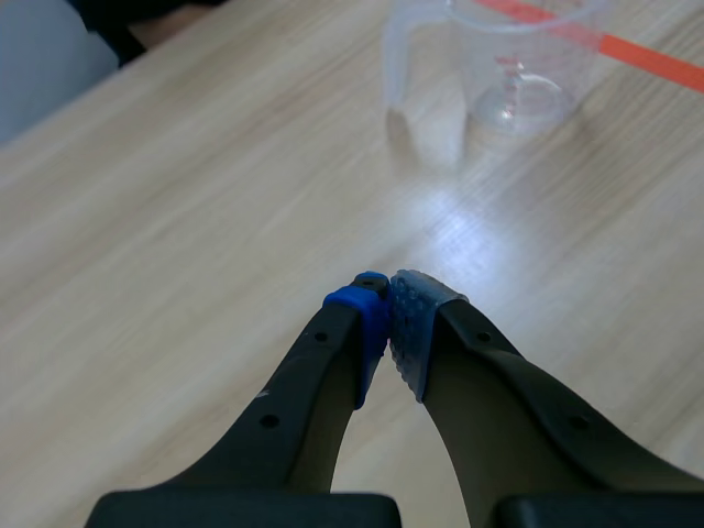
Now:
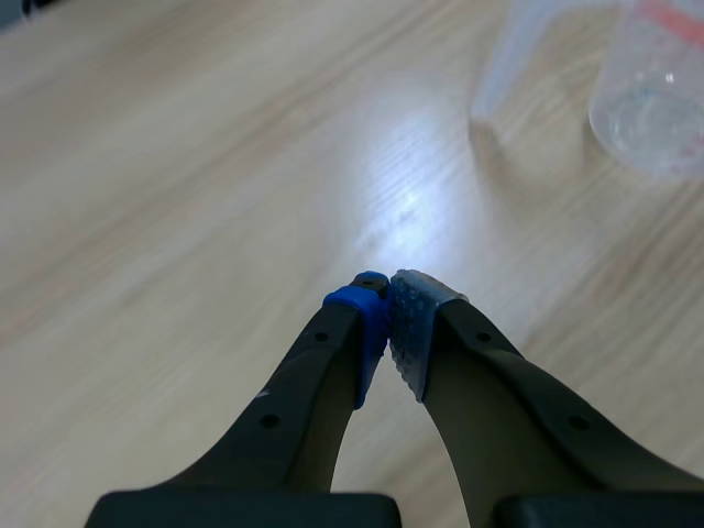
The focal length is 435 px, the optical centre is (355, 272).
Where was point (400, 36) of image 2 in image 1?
[352, 58]
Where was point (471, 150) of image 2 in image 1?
[386, 130]
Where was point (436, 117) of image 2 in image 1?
[366, 111]
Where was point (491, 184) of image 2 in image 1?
[395, 151]
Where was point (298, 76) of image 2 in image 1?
[279, 92]
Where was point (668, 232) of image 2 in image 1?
[514, 174]
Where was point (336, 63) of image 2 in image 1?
[305, 81]
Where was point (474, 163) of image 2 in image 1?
[387, 139]
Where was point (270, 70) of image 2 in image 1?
[261, 90]
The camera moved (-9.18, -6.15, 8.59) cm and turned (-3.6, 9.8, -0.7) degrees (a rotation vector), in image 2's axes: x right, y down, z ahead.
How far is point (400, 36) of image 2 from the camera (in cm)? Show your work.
Match in image 1: (352, 58)
Lens distortion: small
Corrected for the turn = (352, 58) rotated by (3.6, -9.8, 0.7) degrees = (278, 19)
Disparity in x = 278 - 400 = -122 px
Pixels from centre = 278 - 355 = -77 px
Depth = (focal length × move right - pixels from centre × move ahead) / disparity = (435 × (-9.18) - (-77) × 8.59) / (-122) = (-3993.3 - (-661.43)) / (-122) = -3331.87 / (-122) = 27.3 cm
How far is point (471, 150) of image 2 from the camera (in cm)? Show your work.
Match in image 1: (386, 130)
Lens distortion: small
Corrected for the turn = (386, 130) rotated by (3.6, -9.8, 0.7) degrees = (313, 99)
Disparity in x = 313 - 471 = -158 px
Pixels from centre = 313 - 355 = -42 px
Depth = (focal length × move right - pixels from centre × move ahead) / disparity = (435 × (-9.18) - (-42) × 8.59) / (-158) = (-3993.3 - (-360.78)) / (-158) = -3632.52 / (-158) = 23.0 cm
